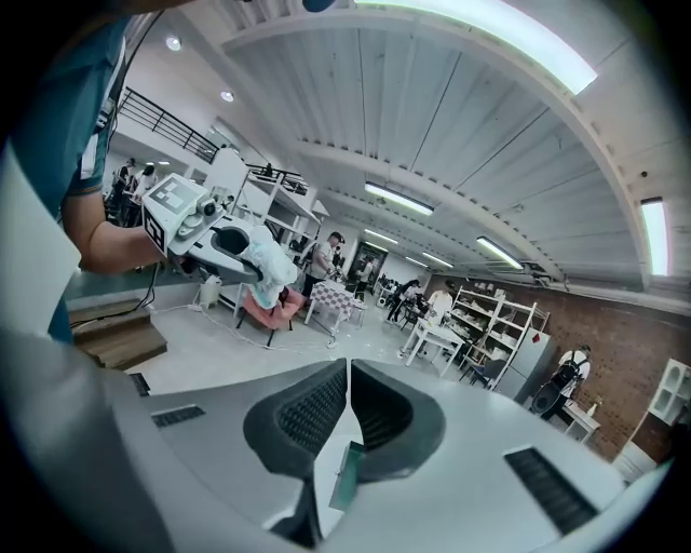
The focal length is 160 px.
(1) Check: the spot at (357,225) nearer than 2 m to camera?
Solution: Nope
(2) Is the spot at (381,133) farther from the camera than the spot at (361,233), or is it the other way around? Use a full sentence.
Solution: When the spot at (381,133) and the spot at (361,233) are compared by camera distance, the farther is the spot at (361,233).
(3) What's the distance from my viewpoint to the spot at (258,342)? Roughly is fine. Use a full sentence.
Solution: The distance from the camera to the spot at (258,342) is 1.7 m.
